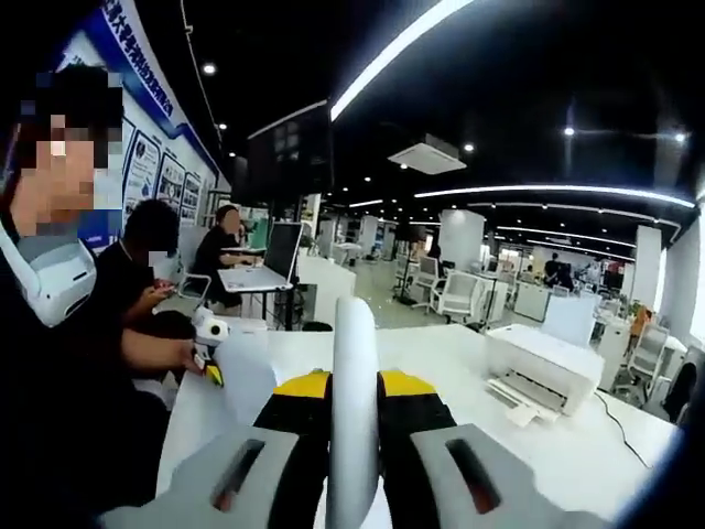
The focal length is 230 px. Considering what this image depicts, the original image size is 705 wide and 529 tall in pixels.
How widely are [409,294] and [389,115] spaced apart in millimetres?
3385

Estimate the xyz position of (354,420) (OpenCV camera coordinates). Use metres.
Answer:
(0.000, 0.062, 0.079)

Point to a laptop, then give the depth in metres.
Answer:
(268,266), 1.068 metres

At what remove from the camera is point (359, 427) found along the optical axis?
3.01 inches

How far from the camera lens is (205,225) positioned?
4.327 meters

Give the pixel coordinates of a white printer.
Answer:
(545,369)

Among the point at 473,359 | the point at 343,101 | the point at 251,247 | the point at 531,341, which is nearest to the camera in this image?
the point at 531,341

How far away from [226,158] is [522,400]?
593.3 centimetres

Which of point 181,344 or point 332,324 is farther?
point 332,324

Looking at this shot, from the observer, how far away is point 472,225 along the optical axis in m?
5.743

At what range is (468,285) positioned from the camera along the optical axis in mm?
2731

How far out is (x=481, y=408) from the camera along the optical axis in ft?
1.464

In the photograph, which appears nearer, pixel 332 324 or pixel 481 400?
pixel 481 400

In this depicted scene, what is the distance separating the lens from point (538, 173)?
2764mm

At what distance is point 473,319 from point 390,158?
2.867 metres

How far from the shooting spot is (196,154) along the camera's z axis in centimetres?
290.5

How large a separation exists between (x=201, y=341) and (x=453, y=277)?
281.3cm

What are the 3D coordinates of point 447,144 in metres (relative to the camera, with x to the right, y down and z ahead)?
(1.372, -1.788, 2.843)

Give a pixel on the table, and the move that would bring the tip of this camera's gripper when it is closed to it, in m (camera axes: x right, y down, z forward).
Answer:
(440, 358), offset (0.292, 0.265, 0.602)

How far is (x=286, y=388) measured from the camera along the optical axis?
0.087m
